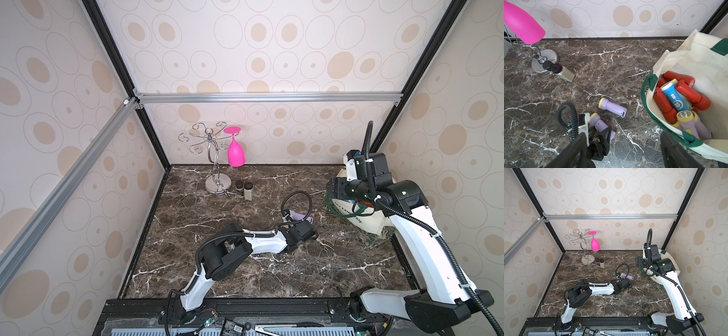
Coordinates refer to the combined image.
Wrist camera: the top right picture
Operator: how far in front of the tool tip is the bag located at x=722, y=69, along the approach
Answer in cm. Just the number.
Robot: 20.0
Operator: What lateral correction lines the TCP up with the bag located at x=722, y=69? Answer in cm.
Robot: right: 28.5
